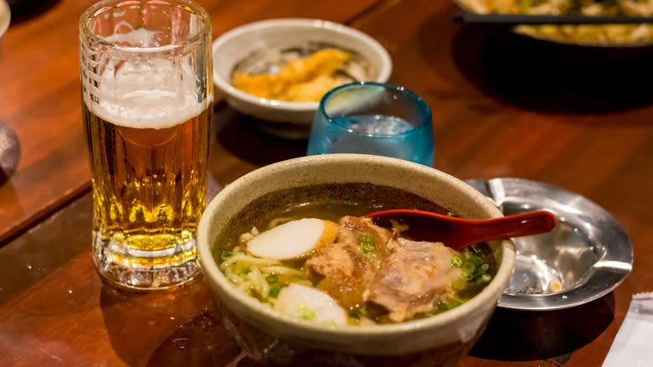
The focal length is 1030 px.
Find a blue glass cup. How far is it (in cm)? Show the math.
Position in the image: (373, 123)
Opposite edges: (315, 118), (432, 128)
Span in pixels = sqrt((432 - 315)^2 + (128 - 118)^2) = 117 px
Real span ≈ 7.5 cm
Distance from the camera = focal length * real span / span in pixels = 1030 * 7.5 / 117 = 66.0 cm
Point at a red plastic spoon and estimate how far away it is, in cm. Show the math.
Position in the image: (465, 227)
Opposite edges: (366, 215), (555, 225)
Span in pixels = sqrt((555 - 366)^2 + (225 - 215)^2) = 189 px
Real span ≈ 10.0 cm
Distance from the camera = focal length * real span / span in pixels = 1030 * 10.0 / 189 = 54.5 cm
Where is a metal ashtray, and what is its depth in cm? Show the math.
Position in the image: (562, 249)
Opposite edges: (493, 180), (605, 292)
Span in pixels = sqrt((605 - 493)^2 + (292 - 180)^2) = 158 px
Real span ≈ 9.9 cm
Distance from the camera = focal length * real span / span in pixels = 1030 * 9.9 / 158 = 64.5 cm
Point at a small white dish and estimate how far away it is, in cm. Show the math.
Position in the image: (288, 38)
Opposite edges: (214, 77), (382, 47)
Span in pixels = sqrt((382 - 214)^2 + (77 - 47)^2) = 171 px
Real span ≈ 13.1 cm
Distance from the camera = focal length * real span / span in pixels = 1030 * 13.1 / 171 = 78.9 cm
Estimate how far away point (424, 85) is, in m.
0.813
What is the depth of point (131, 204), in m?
0.607
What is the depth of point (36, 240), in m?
0.634
